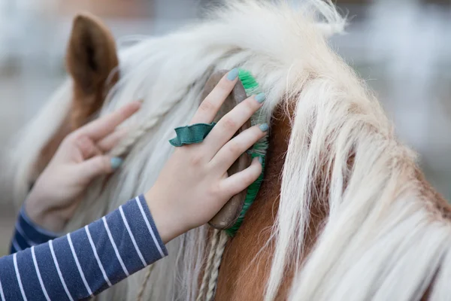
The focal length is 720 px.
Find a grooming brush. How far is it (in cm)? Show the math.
Pixel: (244, 161)
Endpoints: (234, 235), (240, 69)
Apparent span = sqrt((240 - 234)**2 + (235 - 69)**2) = 166 px
Actual span ~ 19.0 cm
Depth = focal length * actual span / apparent span = 720 * 19.0 / 166 = 82.4 cm
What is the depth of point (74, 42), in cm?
108.3
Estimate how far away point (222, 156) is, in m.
0.806
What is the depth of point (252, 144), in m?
0.812
